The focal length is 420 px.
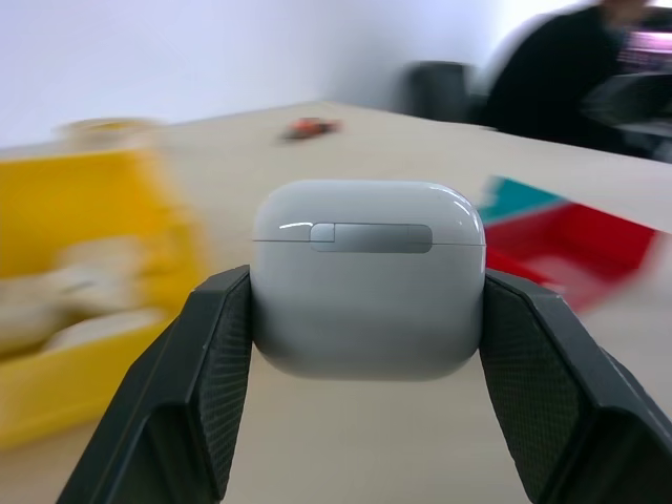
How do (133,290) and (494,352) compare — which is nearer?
(494,352)

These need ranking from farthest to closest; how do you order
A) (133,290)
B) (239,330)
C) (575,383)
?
(133,290) → (239,330) → (575,383)

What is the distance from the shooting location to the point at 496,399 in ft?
0.279

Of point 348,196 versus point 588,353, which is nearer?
point 588,353

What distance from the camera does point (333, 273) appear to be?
8.7 cm

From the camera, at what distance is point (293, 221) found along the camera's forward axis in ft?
0.288

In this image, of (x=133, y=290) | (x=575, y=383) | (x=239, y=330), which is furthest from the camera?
(x=133, y=290)

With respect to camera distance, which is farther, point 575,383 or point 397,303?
point 397,303

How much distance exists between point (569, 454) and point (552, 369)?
0.041ft

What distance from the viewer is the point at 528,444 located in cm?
7.1

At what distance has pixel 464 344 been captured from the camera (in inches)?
3.47

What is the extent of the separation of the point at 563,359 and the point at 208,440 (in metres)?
0.055

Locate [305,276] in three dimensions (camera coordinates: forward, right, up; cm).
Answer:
(8.8, -0.6, -0.5)

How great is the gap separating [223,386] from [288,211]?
37mm

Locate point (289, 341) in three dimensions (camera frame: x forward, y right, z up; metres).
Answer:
(0.090, -0.010, -0.019)

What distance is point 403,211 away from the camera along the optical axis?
0.286 feet

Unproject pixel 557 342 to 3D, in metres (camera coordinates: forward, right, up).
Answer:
(0.065, 0.035, -0.014)

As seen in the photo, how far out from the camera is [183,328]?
68 millimetres

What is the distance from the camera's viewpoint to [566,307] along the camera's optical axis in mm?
73

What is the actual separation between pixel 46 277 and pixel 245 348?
24.8cm

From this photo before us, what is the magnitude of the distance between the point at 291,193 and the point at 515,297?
5.0cm

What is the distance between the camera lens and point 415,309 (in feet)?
0.285

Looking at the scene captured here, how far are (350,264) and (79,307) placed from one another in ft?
0.761
